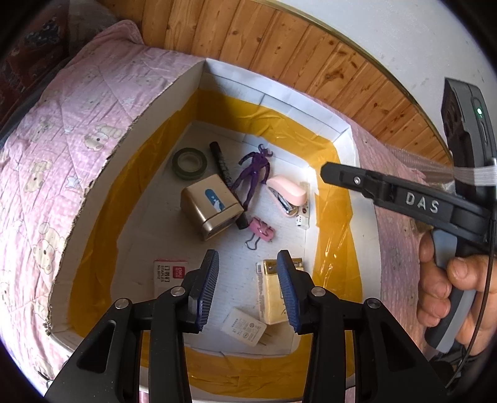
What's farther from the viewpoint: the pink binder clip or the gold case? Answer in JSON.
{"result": "pink binder clip"}
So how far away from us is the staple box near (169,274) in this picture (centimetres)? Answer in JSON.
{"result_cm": 17.4}
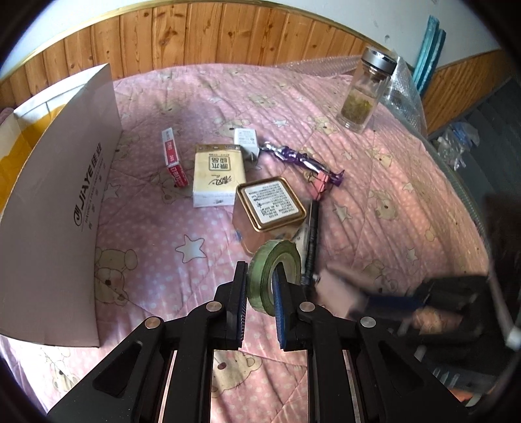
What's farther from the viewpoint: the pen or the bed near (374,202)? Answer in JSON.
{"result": "bed"}
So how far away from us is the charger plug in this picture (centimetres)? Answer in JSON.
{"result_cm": 24.1}
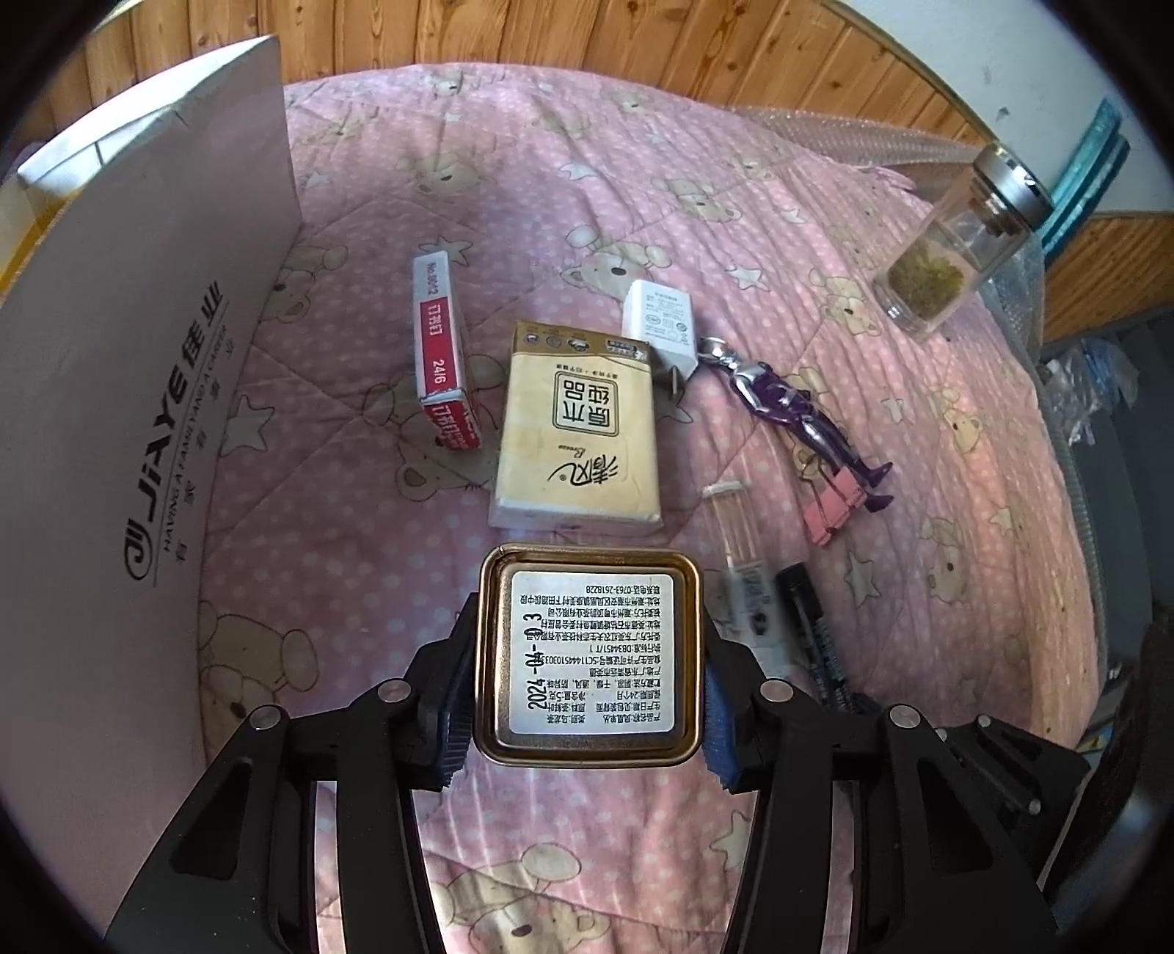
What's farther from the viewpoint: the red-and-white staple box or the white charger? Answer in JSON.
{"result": "white charger"}
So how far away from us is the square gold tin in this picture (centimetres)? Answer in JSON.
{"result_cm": 8.4}
